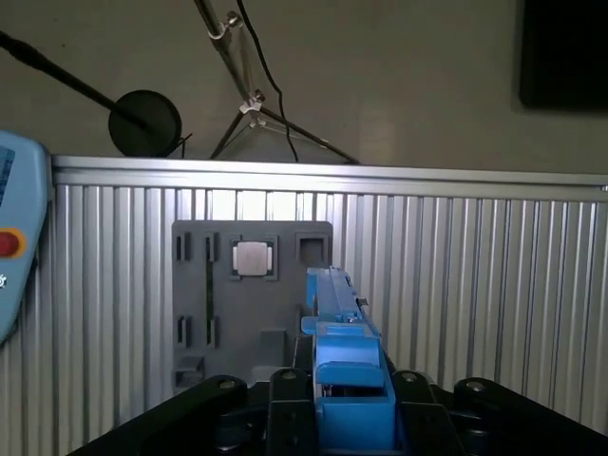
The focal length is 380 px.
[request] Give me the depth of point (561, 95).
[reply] 130.1 cm.
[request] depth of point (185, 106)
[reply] 127.6 cm.
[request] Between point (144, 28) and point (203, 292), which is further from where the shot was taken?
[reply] Point (144, 28).
